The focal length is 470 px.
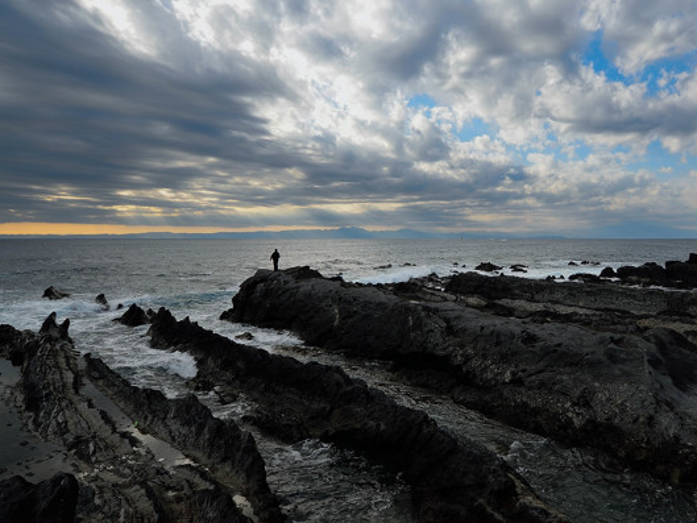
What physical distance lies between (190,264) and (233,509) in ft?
277

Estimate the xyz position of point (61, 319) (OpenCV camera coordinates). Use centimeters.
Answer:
(-1557, 334, 3364)

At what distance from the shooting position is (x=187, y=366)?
1983 cm

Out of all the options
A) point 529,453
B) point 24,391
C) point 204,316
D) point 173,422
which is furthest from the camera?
point 204,316

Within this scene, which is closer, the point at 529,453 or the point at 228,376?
the point at 529,453

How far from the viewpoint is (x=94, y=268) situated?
80.8 m

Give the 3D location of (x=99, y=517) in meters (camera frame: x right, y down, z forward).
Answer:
(-3.29, 3.67, 8.24)

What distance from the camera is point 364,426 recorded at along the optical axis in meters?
11.3

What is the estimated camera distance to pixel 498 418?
12.5m

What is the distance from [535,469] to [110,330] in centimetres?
2504

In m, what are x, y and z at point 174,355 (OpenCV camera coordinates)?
(-6.29, 3.73, 21.79)

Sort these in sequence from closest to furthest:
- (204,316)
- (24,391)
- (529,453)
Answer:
(529,453) → (24,391) → (204,316)

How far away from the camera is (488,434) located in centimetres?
1159

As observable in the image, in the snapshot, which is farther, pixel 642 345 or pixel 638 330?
pixel 638 330

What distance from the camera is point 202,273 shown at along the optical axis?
6893cm

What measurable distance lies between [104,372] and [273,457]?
902 cm

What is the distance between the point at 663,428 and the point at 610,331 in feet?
33.4

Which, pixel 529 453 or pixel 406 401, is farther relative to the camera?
pixel 406 401

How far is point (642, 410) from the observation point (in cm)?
955

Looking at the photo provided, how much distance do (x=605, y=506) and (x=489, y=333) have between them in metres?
7.39

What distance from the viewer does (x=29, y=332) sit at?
89.7 feet

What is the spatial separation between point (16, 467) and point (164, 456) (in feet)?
9.38

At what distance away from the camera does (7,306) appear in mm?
42215
